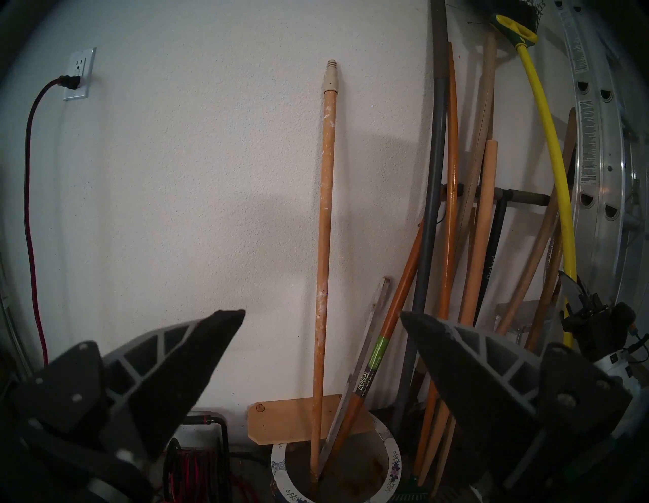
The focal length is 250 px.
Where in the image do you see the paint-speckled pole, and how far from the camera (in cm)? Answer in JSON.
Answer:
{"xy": [324, 228], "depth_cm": 50.3}

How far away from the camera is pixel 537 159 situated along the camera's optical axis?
677 mm

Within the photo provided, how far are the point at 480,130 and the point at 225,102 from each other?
56.6 cm

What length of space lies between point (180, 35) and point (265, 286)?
22.55 inches

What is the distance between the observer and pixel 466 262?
2.247 feet

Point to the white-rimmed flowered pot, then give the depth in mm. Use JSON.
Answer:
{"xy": [393, 459], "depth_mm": 610}

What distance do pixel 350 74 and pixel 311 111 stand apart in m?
0.118

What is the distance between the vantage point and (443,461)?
66.1 cm

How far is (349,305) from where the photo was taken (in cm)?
68.4

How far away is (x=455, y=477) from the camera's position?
725 millimetres

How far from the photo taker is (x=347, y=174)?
56.1 cm

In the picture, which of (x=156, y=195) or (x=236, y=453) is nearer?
(x=156, y=195)

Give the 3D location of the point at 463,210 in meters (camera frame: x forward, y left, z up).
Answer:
(0.586, -0.347, 0.098)

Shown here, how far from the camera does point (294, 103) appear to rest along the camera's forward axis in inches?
19.13

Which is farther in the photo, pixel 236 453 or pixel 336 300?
pixel 236 453

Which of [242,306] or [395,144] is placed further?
[242,306]

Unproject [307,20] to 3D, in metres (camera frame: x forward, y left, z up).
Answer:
(0.433, 0.032, 0.469)

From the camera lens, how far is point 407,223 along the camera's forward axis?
639mm

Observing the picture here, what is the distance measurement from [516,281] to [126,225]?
47.13 inches
